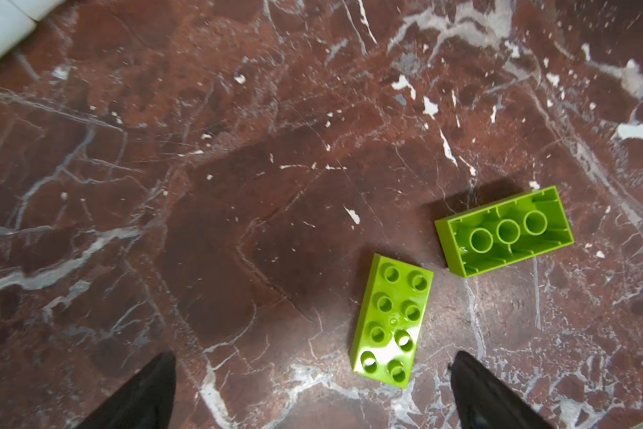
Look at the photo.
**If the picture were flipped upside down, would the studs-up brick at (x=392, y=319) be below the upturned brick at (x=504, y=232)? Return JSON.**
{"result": "no"}

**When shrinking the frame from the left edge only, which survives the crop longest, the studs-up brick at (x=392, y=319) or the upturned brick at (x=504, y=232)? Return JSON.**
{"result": "the upturned brick"}

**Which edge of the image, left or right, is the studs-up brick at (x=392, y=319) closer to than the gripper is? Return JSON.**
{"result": "right"}

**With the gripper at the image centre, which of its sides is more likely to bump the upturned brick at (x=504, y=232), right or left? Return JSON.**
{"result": "right"}

